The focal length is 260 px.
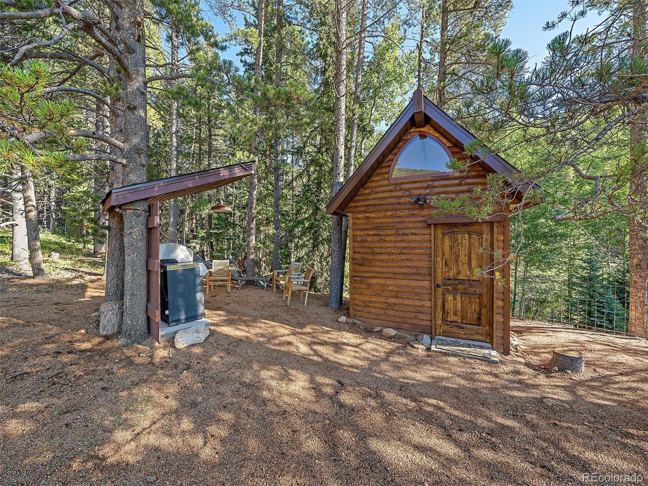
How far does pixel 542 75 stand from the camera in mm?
2391

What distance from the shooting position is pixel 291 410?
2.94 metres

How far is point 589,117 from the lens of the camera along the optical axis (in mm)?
2391

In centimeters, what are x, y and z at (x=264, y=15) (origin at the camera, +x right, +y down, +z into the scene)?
(-232, -887, 1005)

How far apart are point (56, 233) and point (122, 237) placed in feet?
69.5

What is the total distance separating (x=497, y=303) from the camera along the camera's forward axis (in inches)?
186

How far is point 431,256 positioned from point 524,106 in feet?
10.5

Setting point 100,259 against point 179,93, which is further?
point 100,259

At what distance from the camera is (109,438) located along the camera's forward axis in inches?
94.0

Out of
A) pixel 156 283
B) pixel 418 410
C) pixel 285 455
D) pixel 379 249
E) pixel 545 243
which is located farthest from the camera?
pixel 545 243

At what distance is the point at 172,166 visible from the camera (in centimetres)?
998

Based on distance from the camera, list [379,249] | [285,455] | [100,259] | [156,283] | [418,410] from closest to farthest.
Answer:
1. [285,455]
2. [418,410]
3. [156,283]
4. [379,249]
5. [100,259]

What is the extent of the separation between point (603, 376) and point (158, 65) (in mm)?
8724

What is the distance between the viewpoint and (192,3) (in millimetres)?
4617

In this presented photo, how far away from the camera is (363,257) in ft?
19.9

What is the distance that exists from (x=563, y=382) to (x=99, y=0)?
10.3m

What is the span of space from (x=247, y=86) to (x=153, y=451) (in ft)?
16.9

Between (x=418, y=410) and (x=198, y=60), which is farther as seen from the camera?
(x=198, y=60)

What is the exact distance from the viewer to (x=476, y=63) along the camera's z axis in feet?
10.3

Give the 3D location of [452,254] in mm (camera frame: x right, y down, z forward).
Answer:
(2552, 229, 5109)

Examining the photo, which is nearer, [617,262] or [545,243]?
[617,262]

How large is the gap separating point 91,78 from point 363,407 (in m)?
9.90

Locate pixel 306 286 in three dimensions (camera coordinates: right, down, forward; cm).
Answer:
(-48, 122, 724)
